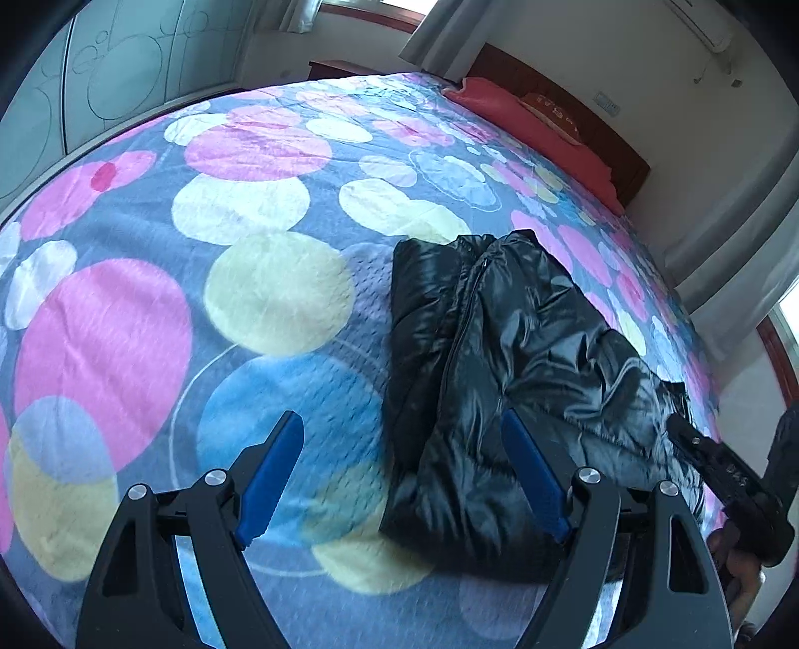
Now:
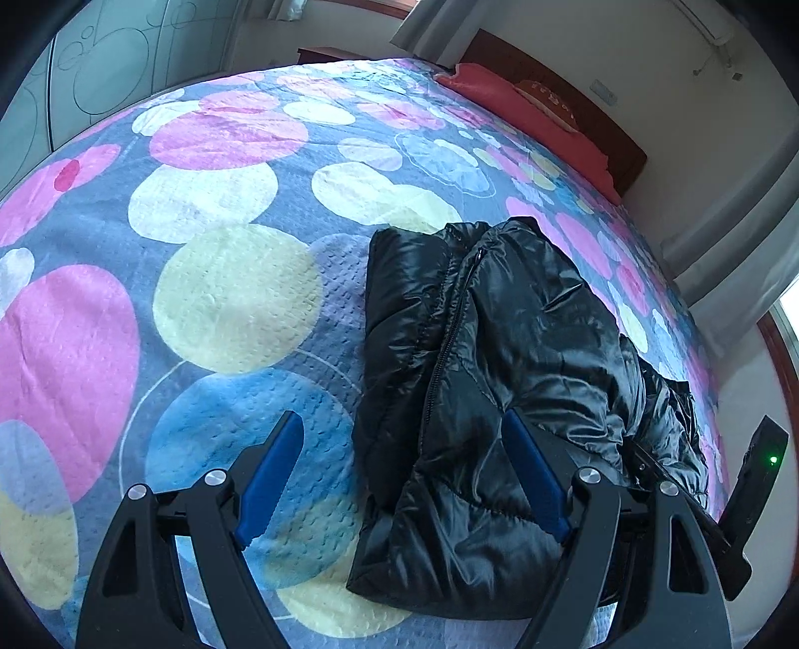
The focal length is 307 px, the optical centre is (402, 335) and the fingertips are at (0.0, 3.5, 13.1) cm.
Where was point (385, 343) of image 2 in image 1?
[410, 333]
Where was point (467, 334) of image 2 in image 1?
[475, 327]
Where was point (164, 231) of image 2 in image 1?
[209, 234]
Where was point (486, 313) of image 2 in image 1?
[489, 312]
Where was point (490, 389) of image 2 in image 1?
[492, 373]
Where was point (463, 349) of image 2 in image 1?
[472, 339]
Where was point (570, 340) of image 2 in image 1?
[557, 335]
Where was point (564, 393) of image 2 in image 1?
[554, 377]
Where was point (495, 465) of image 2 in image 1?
[494, 434]
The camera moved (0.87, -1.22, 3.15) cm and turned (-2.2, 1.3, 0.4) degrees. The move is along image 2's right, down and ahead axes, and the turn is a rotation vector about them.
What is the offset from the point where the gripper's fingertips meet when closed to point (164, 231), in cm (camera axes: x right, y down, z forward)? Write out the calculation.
Match in image 1: (209, 234)
Lens distortion: too large to triangulate
Depth ≈ 14.5 cm
Right of the camera ≈ -15.5 cm
Down from the camera ≈ -6.7 cm
From the fingertips = (right, down, depth) - fingertips = (-15.5, -6.7, 14.5) - (0.0, 3.5, 13.1) = (-15.5, -10.2, 1.4) cm
Between the fingers? no
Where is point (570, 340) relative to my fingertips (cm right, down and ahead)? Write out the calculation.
Match in image 1: (557, 335)
Lens distortion: too large to triangulate
Depth ≈ 15.9 cm
Right of the camera ≈ 9.7 cm
Down from the camera ≈ 0.3 cm
From the fingertips = (right, down, depth) - fingertips = (9.7, 0.3, 15.9) - (0.0, 3.5, 13.1) = (9.7, -3.2, 2.8) cm
Between the fingers? no
